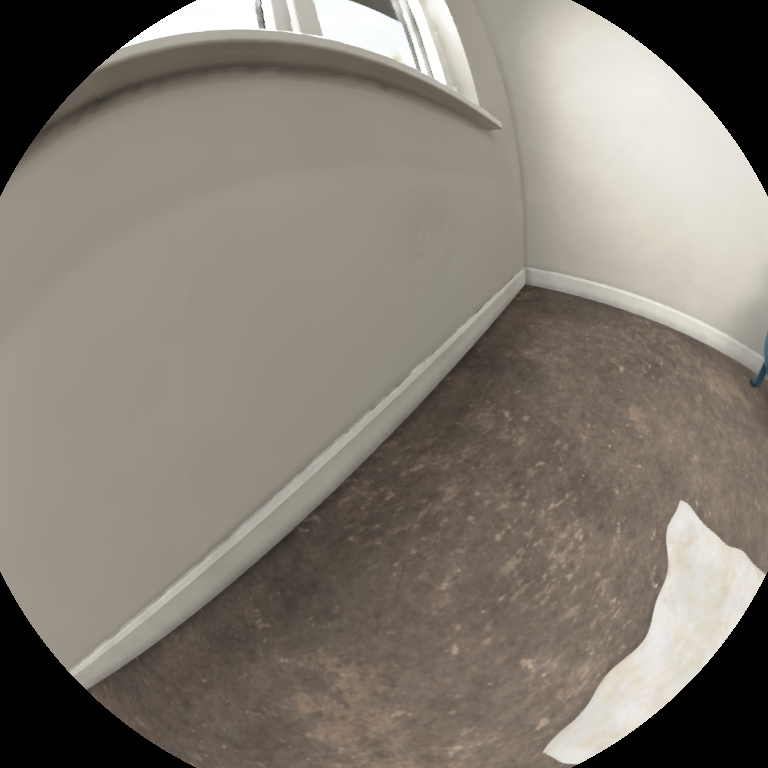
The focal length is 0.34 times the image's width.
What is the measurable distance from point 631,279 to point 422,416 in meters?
1.271

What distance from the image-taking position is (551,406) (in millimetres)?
559

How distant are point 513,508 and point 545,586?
165 mm

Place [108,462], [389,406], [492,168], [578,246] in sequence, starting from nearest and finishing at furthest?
[108,462]
[389,406]
[492,168]
[578,246]

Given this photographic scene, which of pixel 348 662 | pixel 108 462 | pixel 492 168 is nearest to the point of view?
pixel 108 462

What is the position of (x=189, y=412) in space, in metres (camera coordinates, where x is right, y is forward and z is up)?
(-0.244, 0.257, -0.036)

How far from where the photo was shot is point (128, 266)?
0.495 feet

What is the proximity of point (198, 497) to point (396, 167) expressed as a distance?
651 millimetres

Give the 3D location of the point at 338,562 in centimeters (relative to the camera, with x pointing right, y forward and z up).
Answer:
(-8.1, 38.0, -32.0)

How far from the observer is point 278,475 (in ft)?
1.306

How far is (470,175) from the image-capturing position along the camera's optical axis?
54.4 cm

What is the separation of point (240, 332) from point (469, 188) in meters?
0.707

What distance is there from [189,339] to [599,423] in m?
0.811

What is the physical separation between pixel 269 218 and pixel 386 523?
0.521 m

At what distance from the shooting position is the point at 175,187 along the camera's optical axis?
153 millimetres

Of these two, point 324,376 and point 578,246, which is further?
point 578,246

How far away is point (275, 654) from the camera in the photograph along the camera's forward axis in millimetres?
234

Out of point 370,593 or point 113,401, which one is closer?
point 113,401

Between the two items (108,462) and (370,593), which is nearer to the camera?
(108,462)

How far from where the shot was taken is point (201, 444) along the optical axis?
0.279 meters

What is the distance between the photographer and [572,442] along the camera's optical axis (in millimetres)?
465

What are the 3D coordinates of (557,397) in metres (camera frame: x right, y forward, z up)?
(0.460, 0.576, -0.036)

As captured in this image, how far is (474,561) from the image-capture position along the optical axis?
341mm
